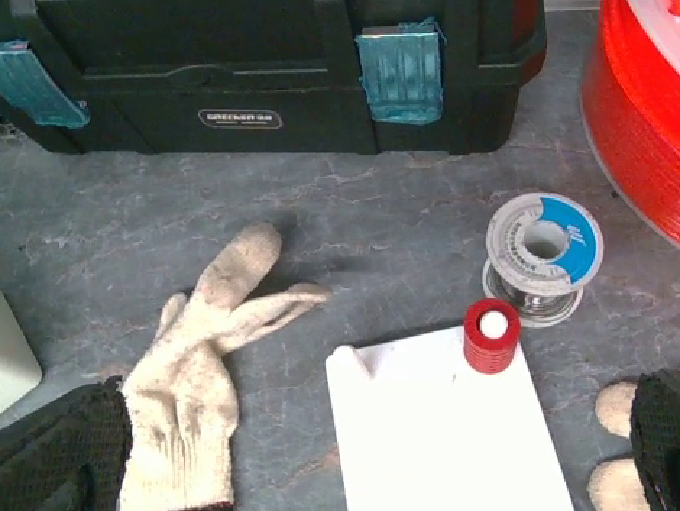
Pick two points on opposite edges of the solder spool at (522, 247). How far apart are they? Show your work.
Physical span ≈ 6.0 cm
Edge pixels: (488, 228), (585, 283)
Apparent span = √((585 - 488)² + (283 - 228)²) = 112 px
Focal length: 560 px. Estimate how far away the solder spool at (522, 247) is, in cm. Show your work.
Depth = focal length × physical span / apparent span = 560 × 6.0 / 112 = 30.0 cm
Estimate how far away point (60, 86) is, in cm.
36.8
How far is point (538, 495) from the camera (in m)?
0.300
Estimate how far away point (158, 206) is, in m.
0.441
